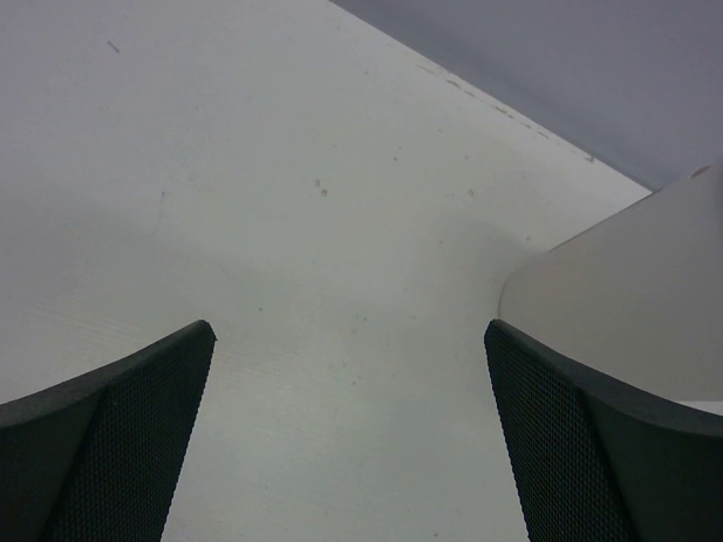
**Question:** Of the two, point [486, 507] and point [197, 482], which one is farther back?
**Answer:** point [486, 507]

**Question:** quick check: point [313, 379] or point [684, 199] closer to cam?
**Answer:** point [684, 199]

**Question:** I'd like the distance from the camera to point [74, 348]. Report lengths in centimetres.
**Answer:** 31.6 cm

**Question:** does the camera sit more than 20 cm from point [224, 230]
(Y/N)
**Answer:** Y

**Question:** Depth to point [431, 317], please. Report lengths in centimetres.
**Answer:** 44.2 cm

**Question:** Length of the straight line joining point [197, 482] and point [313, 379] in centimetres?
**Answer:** 11.2 cm

